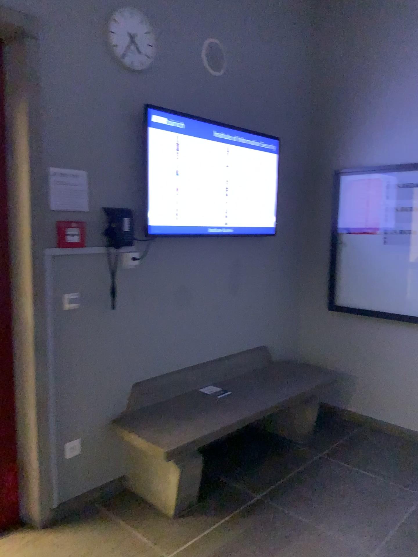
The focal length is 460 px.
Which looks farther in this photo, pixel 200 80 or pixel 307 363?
pixel 307 363

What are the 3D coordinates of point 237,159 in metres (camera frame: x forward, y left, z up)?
(3.16, -0.20, 0.78)

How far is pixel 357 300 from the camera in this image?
3631 mm

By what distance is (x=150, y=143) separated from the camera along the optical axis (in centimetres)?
262

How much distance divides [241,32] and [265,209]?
1224 mm

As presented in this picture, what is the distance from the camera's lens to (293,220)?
151 inches

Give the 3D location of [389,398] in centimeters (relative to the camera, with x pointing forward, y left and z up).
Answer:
(347, -136, -94)

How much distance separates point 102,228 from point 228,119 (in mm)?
1279

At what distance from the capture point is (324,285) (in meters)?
3.83

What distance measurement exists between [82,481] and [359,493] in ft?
5.17

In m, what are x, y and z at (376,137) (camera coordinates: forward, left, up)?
(3.43, -1.25, 1.00)

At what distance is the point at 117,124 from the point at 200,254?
3.26ft

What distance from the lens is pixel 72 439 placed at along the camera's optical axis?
2479 millimetres

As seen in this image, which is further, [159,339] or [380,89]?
[380,89]

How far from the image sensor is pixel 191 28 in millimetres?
2852

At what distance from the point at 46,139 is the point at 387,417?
9.94 feet

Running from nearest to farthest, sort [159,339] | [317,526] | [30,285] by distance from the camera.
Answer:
1. [30,285]
2. [317,526]
3. [159,339]

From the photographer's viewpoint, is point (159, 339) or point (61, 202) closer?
point (61, 202)

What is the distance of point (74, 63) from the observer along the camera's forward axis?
90.6 inches

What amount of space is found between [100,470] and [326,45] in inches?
137

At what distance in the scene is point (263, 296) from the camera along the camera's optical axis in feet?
11.9

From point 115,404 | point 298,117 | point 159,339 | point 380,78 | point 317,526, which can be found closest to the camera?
point 317,526

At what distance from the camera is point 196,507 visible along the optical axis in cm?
255
